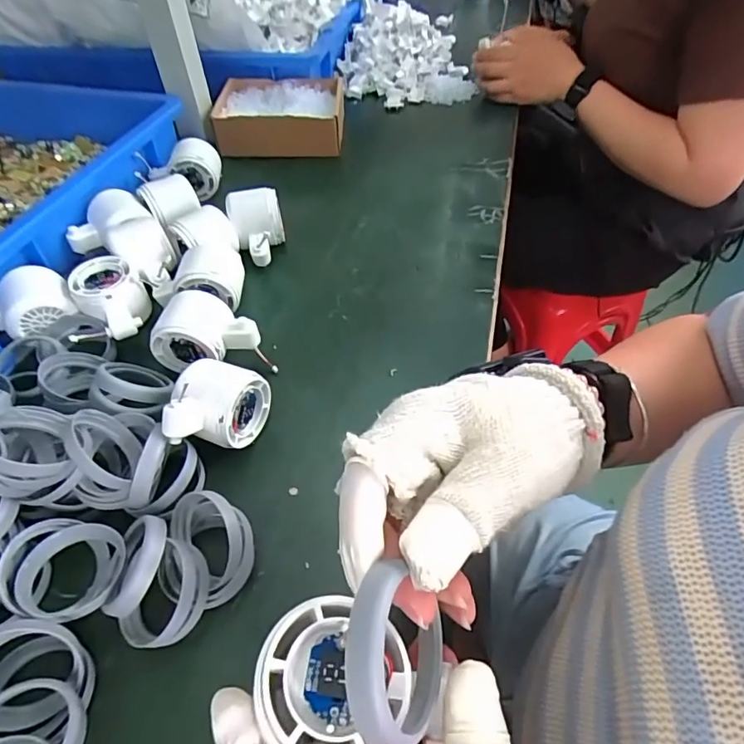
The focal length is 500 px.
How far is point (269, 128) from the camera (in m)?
0.683
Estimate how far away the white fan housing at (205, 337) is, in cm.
42.5
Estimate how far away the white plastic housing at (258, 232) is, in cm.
52.7
